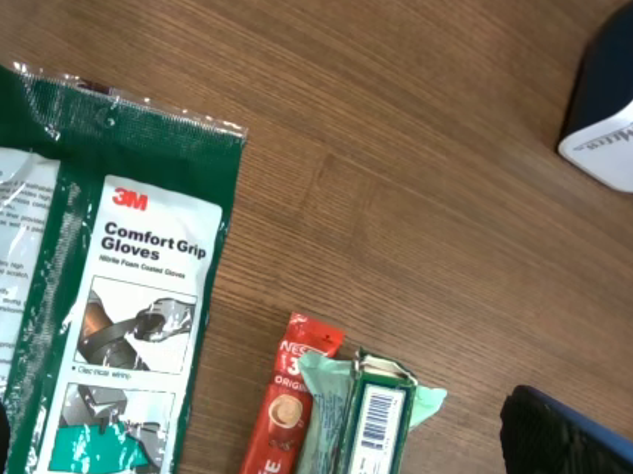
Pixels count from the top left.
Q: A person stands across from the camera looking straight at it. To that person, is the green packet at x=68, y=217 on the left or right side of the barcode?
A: Right
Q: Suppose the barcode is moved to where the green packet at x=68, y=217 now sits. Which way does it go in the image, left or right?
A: Left
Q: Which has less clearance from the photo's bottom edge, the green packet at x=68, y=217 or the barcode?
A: The barcode
